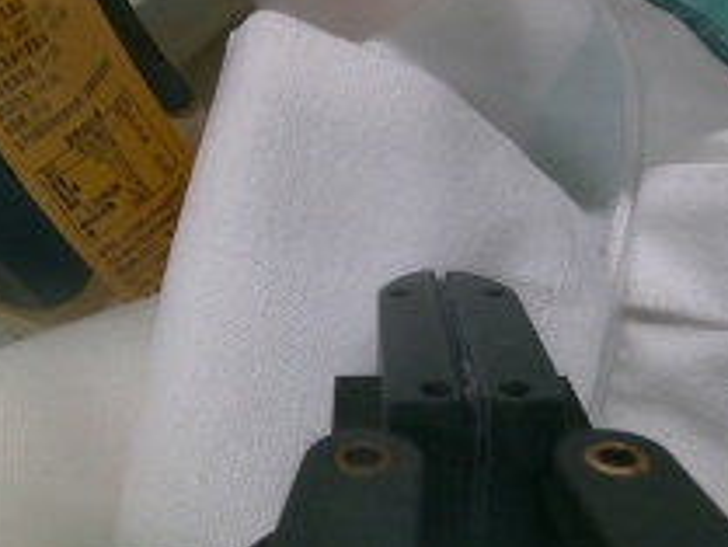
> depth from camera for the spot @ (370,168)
0.098 m.
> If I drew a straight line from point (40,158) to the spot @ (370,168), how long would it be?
0.048 m.
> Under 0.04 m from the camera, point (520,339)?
No.
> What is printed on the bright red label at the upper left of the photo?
The label at the upper left is not red but yellow-orange, and it bears dark printed text and a boxed panel.
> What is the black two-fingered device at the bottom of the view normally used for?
Grasping and holding objects.
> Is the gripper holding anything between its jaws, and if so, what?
Nothing visible; the jaws appear closed.
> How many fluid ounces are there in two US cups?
16 US fluid ounces.
